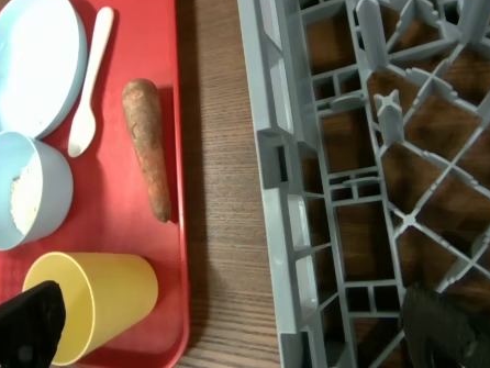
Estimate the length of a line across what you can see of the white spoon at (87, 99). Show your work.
Actual size ≈ 15.4 cm
Endpoints: (78, 155), (103, 8)
Size in the image = √((103 − 78)² + (155 − 8)²) = 149 px
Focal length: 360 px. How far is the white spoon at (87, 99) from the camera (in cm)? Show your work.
Distance from the camera = focal length × actual size ÷ size in the image = 360 × 15.4 ÷ 149 = 37.2 cm
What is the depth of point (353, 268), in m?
0.24
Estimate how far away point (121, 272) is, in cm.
27.0
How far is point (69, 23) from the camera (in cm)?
38.6
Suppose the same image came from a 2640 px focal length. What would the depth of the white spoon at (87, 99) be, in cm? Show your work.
Distance from the camera = focal length × actual size ÷ size in the image = 2640 × 15.4 ÷ 149 = 272.9 cm
